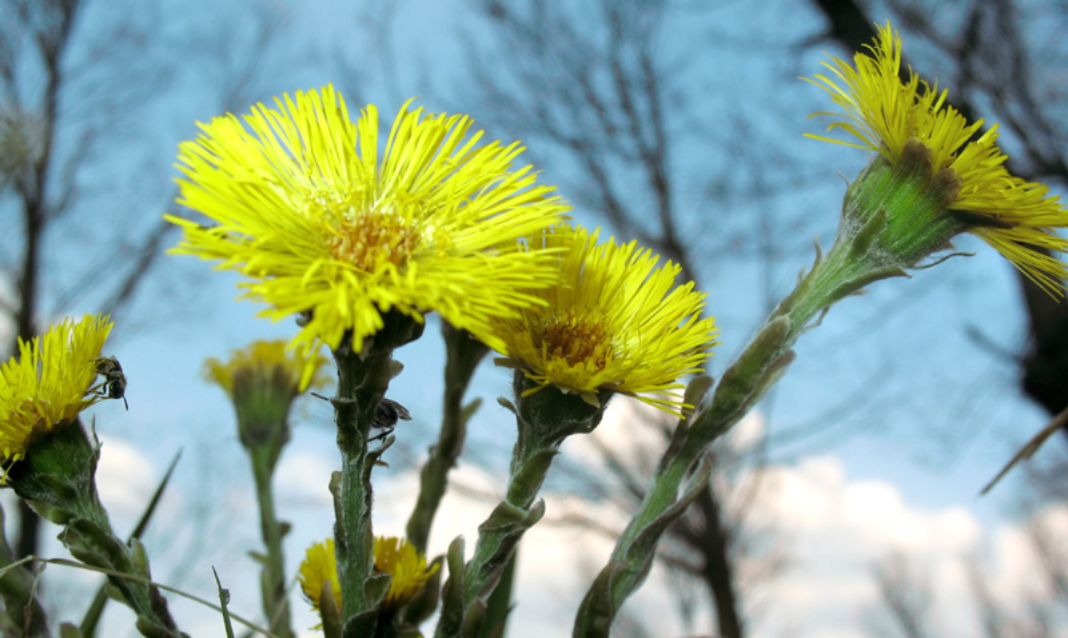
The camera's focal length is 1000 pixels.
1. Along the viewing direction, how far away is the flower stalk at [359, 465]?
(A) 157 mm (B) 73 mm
(B) 73 mm
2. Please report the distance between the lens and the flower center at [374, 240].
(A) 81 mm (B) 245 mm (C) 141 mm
(A) 81 mm
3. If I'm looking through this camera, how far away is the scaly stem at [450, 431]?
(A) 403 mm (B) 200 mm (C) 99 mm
(C) 99 mm
